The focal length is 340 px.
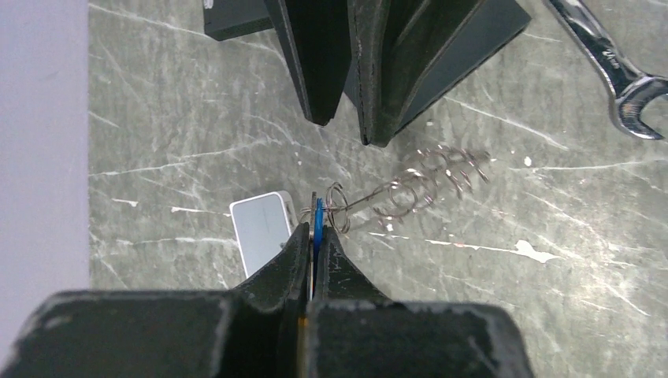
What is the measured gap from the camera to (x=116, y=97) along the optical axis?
471 mm

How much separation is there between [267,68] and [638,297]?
1.379 feet

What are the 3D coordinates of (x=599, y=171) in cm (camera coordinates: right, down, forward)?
(23.0, -1.7, 29.0)

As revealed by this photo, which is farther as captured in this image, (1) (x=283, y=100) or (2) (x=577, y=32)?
(1) (x=283, y=100)

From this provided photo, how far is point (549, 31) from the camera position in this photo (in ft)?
0.97

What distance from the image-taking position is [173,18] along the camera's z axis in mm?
430

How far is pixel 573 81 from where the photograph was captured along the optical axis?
0.29 meters

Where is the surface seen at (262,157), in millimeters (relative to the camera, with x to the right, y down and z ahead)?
(-82, -39, 399)

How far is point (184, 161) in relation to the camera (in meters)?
0.44

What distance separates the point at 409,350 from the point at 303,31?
0.11 metres

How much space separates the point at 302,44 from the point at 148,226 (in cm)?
43.4

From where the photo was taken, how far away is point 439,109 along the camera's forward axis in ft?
1.08

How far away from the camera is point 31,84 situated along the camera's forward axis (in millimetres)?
430

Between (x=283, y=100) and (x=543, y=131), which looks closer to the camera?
(x=543, y=131)

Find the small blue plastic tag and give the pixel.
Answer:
(318,213)

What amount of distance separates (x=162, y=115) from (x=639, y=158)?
1.679 feet

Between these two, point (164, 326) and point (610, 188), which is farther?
point (610, 188)

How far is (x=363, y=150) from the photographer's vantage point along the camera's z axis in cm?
35.8
